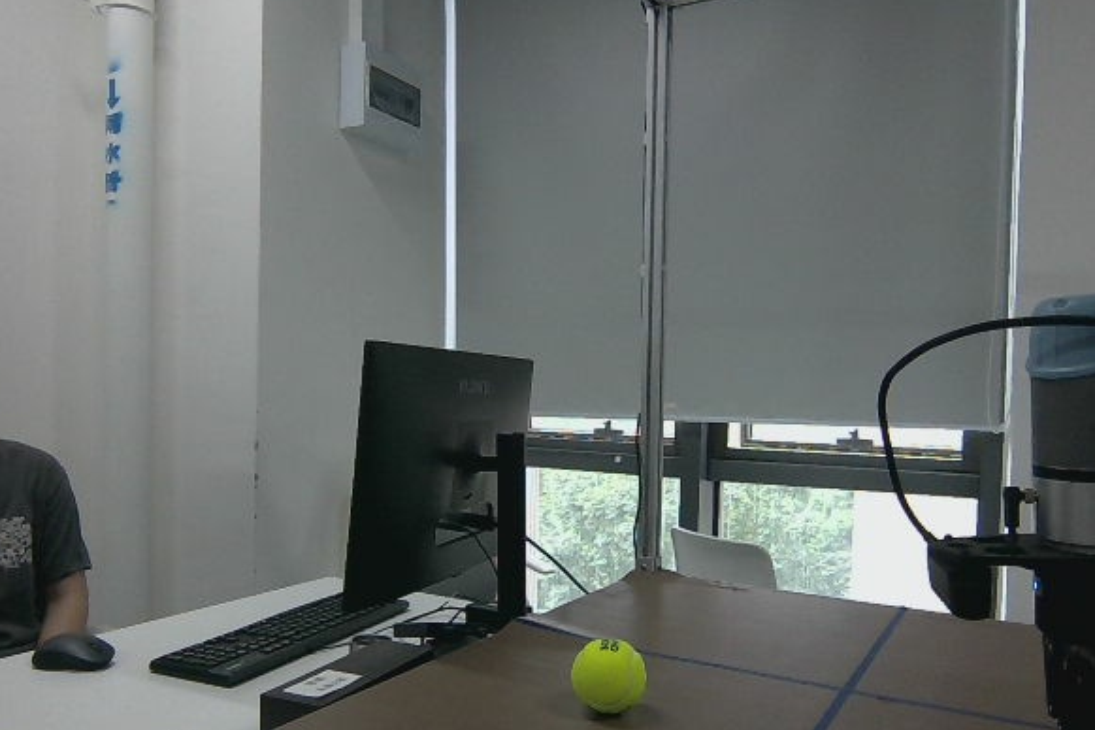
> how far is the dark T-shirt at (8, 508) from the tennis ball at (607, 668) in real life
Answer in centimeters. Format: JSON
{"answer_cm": 131.7}
